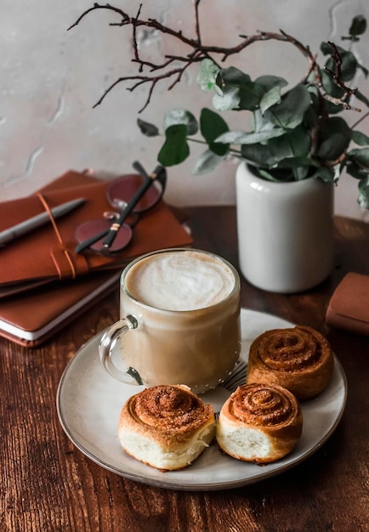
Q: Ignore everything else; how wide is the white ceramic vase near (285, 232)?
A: 3.2 inches
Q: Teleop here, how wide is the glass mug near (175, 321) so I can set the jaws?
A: 3.9 inches
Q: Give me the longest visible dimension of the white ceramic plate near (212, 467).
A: 7.9 inches
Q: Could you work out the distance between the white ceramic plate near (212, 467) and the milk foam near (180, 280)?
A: 6.0 inches
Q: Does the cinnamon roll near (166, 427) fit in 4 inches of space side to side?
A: Yes
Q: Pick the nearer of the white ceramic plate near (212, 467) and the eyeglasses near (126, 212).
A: The white ceramic plate
